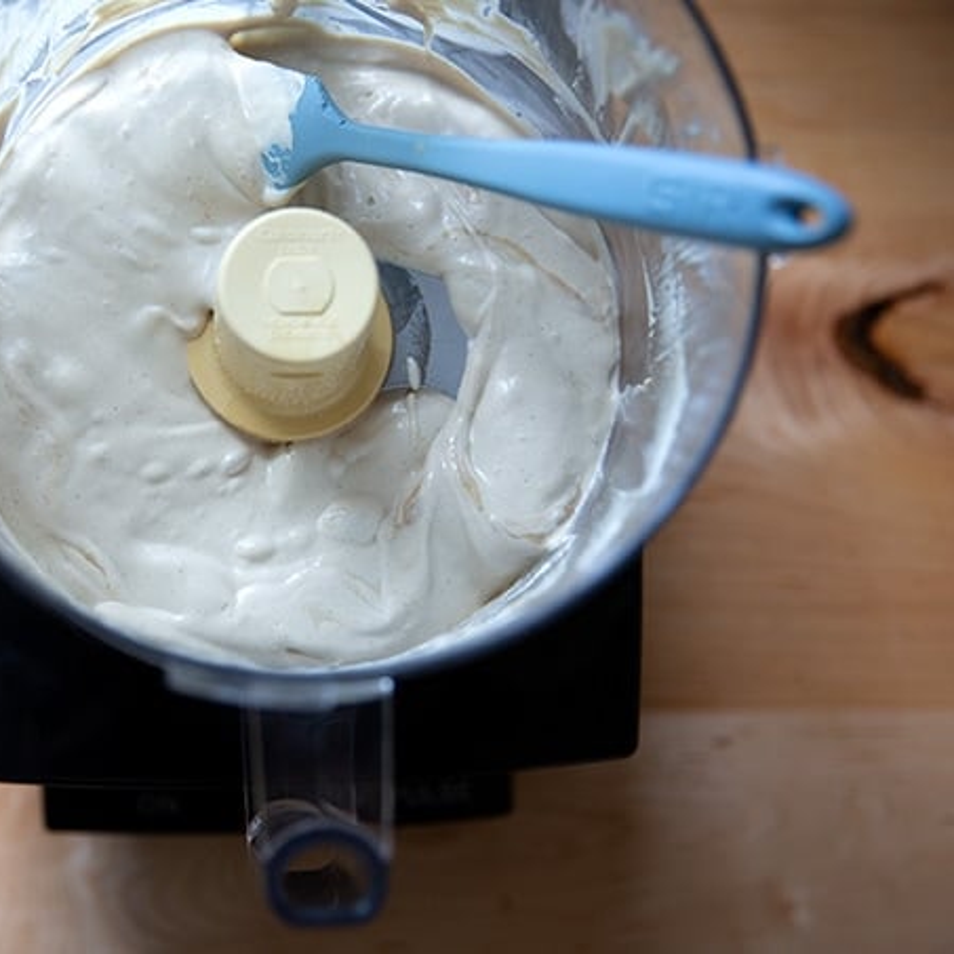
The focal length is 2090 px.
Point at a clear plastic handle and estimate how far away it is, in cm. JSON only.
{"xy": [312, 788], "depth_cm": 49.4}
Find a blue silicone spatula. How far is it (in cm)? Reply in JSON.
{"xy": [582, 177], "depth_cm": 48.4}
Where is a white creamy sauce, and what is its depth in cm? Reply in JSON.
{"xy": [203, 485], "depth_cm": 58.0}
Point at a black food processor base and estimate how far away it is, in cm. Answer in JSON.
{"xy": [190, 746], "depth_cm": 56.8}
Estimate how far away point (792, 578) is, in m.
0.645
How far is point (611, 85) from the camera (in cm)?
56.4
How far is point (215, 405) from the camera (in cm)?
58.5
